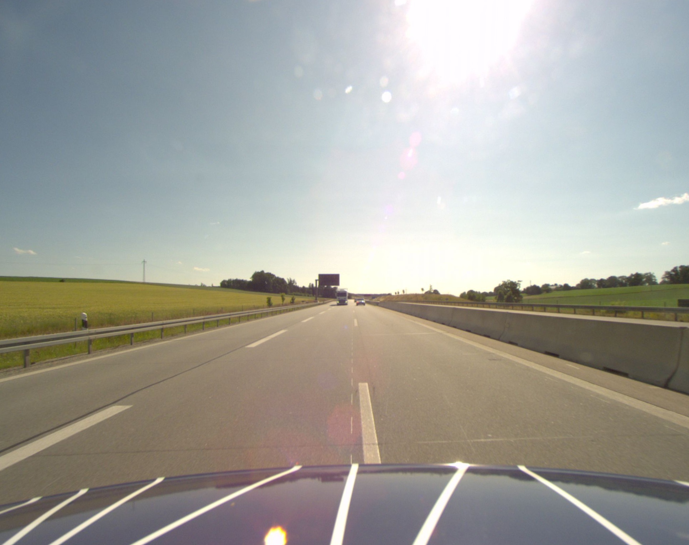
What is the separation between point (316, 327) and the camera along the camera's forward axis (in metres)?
18.3

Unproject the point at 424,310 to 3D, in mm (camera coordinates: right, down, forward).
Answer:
(5995, 2859, 23925)

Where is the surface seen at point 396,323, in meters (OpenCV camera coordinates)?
(3.22, 3.13, 19.49)

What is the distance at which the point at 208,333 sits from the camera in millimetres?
17128

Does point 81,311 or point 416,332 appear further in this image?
point 81,311

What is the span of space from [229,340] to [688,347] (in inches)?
548

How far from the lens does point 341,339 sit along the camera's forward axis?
1307cm

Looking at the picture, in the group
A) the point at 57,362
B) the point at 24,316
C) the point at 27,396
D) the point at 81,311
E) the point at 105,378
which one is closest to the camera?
the point at 27,396

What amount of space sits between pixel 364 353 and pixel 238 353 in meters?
4.03

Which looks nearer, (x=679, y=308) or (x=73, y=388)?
(x=73, y=388)

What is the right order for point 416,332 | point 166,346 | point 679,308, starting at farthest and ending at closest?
point 679,308 → point 416,332 → point 166,346

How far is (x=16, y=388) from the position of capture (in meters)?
6.75

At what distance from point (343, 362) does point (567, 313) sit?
25.1 m

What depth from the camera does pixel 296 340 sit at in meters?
13.1

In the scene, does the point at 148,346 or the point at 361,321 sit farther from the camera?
the point at 361,321

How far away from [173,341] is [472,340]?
490 inches

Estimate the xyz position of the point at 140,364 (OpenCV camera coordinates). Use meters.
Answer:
(-5.62, 2.55, 8.96)

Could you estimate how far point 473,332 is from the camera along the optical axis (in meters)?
13.2

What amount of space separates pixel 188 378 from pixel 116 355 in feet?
17.7

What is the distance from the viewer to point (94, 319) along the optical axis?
1238 inches

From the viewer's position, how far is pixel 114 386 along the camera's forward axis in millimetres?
6632

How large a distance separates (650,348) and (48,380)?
1237 centimetres

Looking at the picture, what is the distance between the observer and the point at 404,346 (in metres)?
10.5
